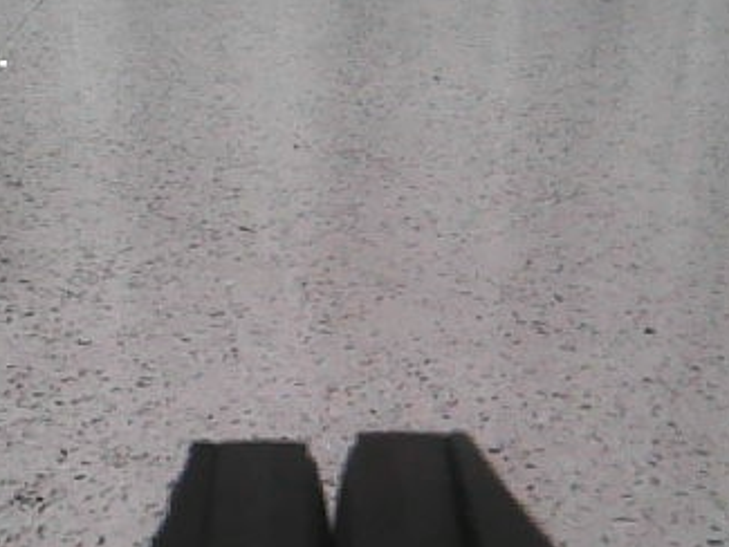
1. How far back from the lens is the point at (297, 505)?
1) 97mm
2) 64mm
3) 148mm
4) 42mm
1) 97mm
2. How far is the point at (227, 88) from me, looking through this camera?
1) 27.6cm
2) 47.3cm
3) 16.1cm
2) 47.3cm
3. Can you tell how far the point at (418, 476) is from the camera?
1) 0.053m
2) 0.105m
2) 0.105m
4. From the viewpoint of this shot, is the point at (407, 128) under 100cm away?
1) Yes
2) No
1) Yes
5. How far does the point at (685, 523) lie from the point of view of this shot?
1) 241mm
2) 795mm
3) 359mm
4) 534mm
1) 241mm
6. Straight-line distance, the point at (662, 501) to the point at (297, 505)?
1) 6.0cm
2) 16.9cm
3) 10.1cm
2) 16.9cm
